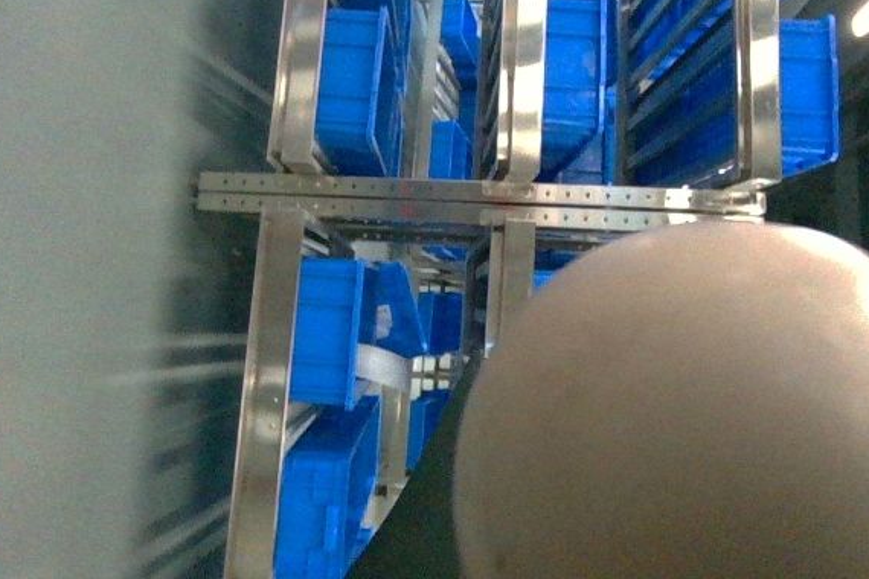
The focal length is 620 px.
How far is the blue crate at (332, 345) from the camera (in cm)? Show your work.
True span ≈ 32.9 cm
Edge pixels: (327, 404), (341, 260)
Span in pixels = √((341 − 327)² + (404 − 260)²) = 145 px
Depth = focal length × true span / span in pixels = 620 × 32.9 / 145 = 140.7 cm
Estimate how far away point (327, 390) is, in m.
1.398
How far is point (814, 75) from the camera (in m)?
1.456
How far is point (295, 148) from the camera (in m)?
1.441
